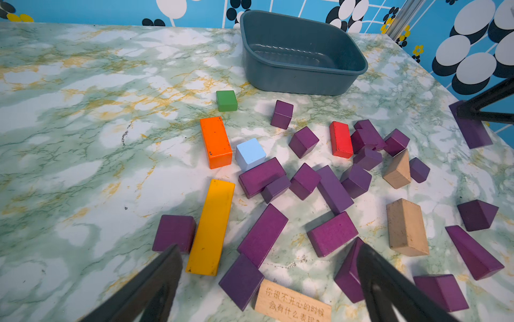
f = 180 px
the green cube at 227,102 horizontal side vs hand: left
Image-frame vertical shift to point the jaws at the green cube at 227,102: up
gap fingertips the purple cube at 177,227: 5 inches
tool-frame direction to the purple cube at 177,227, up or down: down
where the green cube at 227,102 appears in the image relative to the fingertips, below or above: above
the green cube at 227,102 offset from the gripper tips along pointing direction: 9 inches
